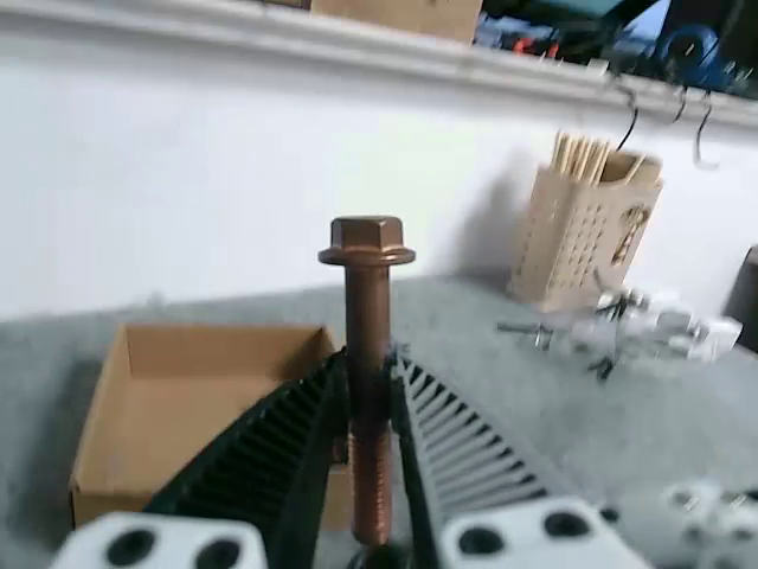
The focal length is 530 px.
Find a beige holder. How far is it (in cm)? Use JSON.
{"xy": [583, 228], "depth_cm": 62.3}
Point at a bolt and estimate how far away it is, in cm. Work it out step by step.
Location: (367, 243)
Opposite edges: (366, 217), (366, 543)
Apparent span = 543 - 217 = 326 px
True span ~ 8.5 cm
Depth = focal length * true span / apparent span = 530 * 8.5 / 326 = 13.8 cm
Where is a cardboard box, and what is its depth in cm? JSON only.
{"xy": [174, 384], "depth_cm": 40.5}
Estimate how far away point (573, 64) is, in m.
0.659
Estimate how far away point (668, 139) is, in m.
0.788
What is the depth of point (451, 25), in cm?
59.7
